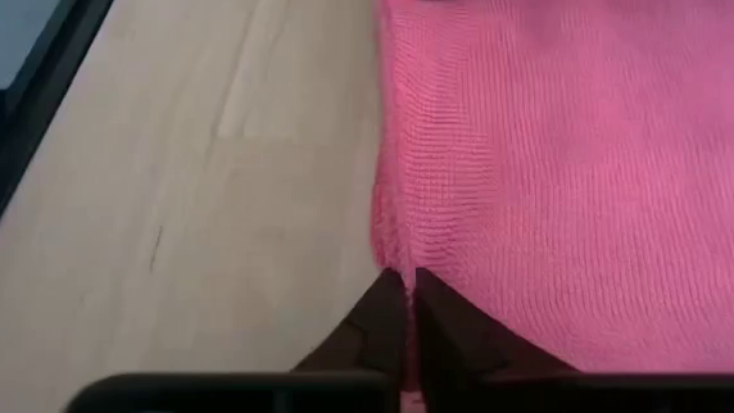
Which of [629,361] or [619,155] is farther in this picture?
[619,155]

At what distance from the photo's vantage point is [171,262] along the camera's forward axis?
0.116m

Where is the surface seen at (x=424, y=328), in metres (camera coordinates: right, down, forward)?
(0.012, 0.027, 0.090)

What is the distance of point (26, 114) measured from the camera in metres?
0.136

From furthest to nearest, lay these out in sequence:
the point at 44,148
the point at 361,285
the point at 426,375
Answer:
the point at 44,148 → the point at 361,285 → the point at 426,375

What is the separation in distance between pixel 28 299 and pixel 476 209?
12.6cm

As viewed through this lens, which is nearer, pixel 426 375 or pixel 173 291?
pixel 426 375

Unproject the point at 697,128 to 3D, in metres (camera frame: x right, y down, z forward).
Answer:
(0.104, -0.024, 0.129)

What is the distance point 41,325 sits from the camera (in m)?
0.109

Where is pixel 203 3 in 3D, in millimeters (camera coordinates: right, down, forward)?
(-61, -76, 157)

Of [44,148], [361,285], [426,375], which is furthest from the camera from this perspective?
[44,148]

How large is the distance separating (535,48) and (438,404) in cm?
12.0

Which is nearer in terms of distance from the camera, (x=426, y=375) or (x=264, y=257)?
(x=426, y=375)

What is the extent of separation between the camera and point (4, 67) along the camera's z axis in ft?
0.464

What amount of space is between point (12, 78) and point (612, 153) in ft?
0.646

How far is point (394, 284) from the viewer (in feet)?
0.307

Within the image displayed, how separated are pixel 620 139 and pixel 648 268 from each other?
0.136 feet

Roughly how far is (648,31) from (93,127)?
0.627 feet

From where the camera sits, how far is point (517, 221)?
0.119 m

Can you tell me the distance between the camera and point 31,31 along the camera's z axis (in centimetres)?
15.0

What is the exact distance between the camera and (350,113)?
0.441 feet

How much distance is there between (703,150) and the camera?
0.412 ft

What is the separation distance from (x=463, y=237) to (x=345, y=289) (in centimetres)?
3.6
